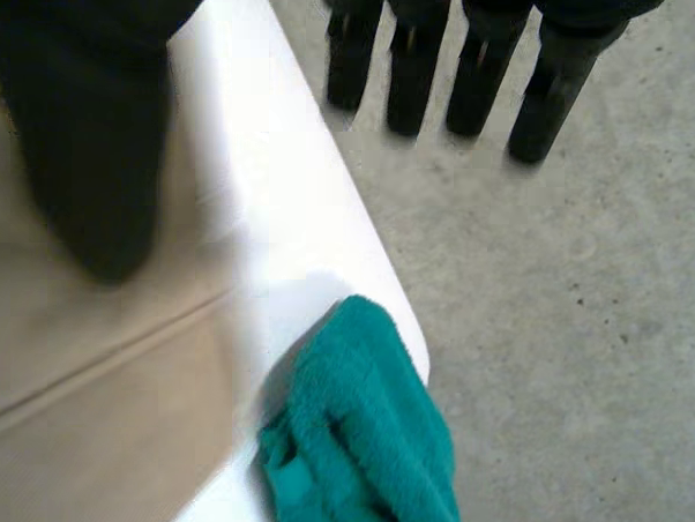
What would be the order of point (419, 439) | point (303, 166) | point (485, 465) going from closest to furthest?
point (419, 439) < point (303, 166) < point (485, 465)

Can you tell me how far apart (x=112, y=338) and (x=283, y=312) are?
0.14m

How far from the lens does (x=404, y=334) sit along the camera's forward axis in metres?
0.57

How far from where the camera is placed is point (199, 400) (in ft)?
0.71

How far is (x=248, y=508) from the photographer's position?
8.76 inches

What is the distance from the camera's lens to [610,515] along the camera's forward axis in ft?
2.23

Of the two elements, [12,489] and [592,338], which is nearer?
[12,489]

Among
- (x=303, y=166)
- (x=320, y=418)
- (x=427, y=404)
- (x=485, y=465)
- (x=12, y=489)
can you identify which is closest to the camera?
(x=12, y=489)

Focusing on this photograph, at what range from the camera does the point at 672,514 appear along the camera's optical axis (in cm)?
65.2

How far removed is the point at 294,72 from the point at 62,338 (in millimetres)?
462

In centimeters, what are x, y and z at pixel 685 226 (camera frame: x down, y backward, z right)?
(-4.0, -53.1, 39.3)

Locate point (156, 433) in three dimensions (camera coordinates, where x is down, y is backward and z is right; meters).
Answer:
(0.073, -0.190, -0.081)

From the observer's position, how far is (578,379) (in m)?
0.62

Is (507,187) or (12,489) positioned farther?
(507,187)

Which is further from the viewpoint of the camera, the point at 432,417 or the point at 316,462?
the point at 432,417

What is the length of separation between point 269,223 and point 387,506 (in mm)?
205

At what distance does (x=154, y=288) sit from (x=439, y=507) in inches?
7.17

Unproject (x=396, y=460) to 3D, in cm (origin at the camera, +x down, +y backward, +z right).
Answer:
(10.0, -22.9, 2.5)

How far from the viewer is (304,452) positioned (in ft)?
0.72

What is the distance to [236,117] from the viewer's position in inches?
14.01

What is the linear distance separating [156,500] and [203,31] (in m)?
0.33

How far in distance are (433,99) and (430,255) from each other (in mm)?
200

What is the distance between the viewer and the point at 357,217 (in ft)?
1.85
